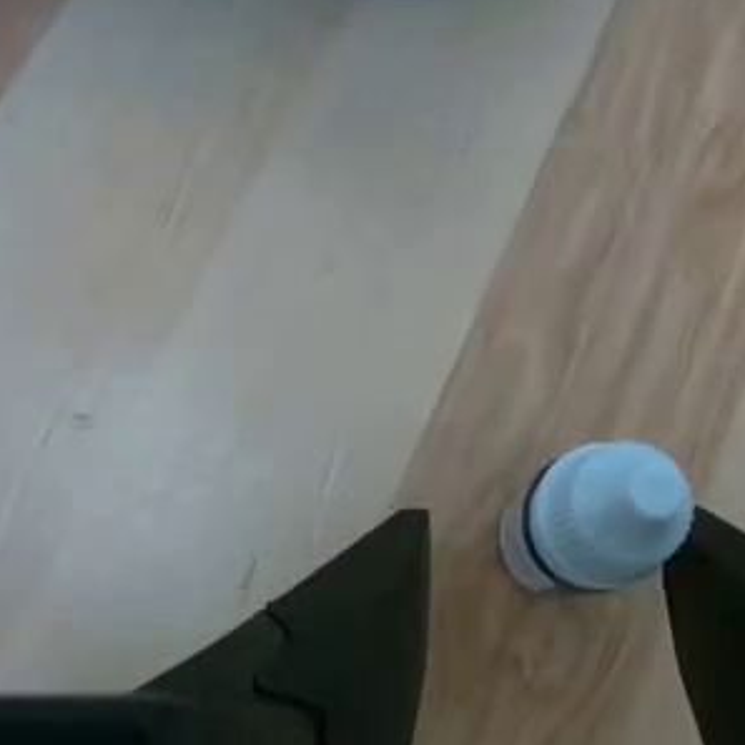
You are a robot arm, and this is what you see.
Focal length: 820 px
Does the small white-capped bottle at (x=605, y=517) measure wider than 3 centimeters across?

no

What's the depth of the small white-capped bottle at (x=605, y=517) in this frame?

Around 0.098 meters.

